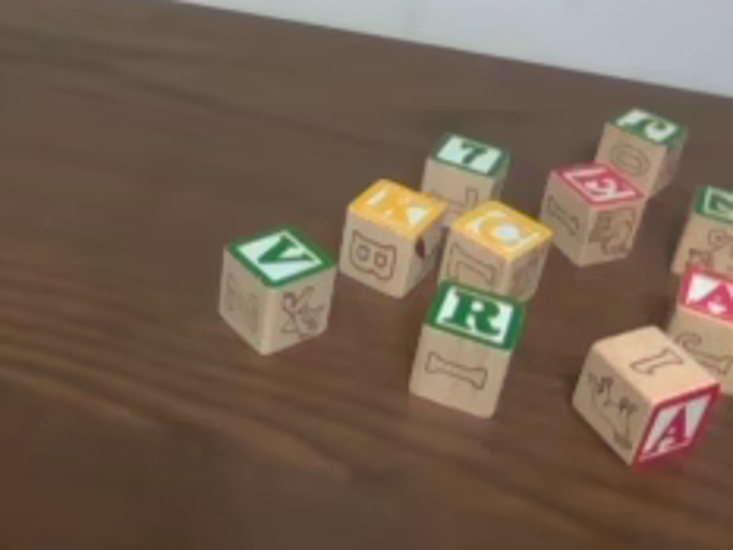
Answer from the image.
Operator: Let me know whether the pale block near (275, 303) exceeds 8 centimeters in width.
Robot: no
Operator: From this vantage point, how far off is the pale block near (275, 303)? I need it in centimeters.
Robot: about 35.5 centimeters
